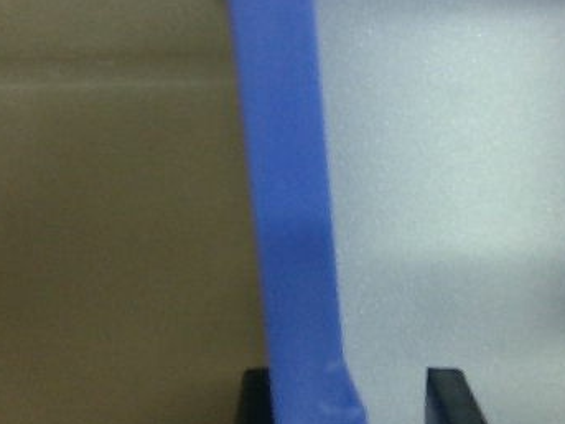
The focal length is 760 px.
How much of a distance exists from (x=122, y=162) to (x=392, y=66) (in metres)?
0.094

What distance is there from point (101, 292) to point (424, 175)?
0.382 feet

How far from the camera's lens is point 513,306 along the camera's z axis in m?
0.262

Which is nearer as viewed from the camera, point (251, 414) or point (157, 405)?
point (251, 414)

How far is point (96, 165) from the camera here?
0.830 ft

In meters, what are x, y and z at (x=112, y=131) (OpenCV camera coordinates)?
(-0.056, -0.027, 0.250)

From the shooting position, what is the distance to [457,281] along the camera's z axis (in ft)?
0.851

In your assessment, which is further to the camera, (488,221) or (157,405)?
(157,405)

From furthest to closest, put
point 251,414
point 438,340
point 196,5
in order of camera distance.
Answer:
point 438,340 → point 196,5 → point 251,414

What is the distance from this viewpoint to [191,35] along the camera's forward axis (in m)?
0.241

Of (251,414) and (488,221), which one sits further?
(488,221)

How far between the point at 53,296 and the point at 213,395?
0.065 metres

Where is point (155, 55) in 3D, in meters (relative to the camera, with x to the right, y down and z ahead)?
(-0.041, -0.050, 0.243)

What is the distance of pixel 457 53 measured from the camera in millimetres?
231

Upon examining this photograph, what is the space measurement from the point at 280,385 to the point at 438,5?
0.495 feet

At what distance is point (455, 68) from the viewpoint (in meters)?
0.232

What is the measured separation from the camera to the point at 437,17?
227mm

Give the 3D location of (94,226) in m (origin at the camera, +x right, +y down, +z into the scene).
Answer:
(-0.063, 0.005, 0.259)

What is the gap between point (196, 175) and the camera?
25.4 cm

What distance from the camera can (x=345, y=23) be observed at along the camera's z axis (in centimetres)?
22.7

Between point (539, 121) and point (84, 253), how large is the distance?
0.156 m

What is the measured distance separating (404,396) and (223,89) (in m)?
0.120

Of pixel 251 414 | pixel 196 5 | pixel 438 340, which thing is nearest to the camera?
pixel 251 414
